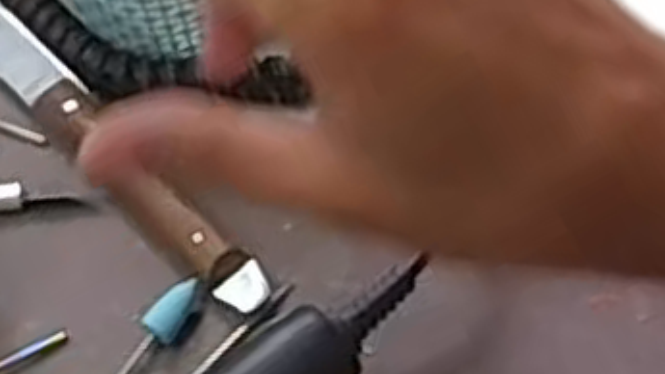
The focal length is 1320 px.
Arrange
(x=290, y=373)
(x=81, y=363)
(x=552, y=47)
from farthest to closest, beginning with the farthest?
1. (x=81, y=363)
2. (x=290, y=373)
3. (x=552, y=47)

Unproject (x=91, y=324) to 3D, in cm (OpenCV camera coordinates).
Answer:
(-6.8, 3.9, 37.1)

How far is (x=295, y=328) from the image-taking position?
33.9 centimetres

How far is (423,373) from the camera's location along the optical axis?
35.6 cm

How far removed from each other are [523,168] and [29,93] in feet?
0.672

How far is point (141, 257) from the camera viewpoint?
0.382 meters

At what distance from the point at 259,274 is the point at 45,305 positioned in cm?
6.2

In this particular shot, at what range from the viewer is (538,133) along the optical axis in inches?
10.04

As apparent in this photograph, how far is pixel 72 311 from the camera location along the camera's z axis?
1.224 ft

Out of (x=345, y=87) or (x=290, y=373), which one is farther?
(x=290, y=373)

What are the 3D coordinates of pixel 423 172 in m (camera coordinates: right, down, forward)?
(0.019, -0.003, 0.270)

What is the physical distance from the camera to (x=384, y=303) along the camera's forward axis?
1.131ft

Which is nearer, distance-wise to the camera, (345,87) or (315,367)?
(345,87)

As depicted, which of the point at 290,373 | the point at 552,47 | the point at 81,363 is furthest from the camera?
the point at 81,363

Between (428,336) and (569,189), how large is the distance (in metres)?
0.114

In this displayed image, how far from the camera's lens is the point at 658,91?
27.1cm

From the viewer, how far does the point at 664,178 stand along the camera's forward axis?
0.873ft

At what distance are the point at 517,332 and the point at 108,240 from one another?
121mm

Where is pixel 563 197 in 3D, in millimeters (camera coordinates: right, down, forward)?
(46, 2, 262)

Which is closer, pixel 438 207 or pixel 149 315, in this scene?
pixel 438 207

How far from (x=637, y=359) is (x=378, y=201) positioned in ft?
0.374

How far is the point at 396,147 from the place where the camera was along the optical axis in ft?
0.880
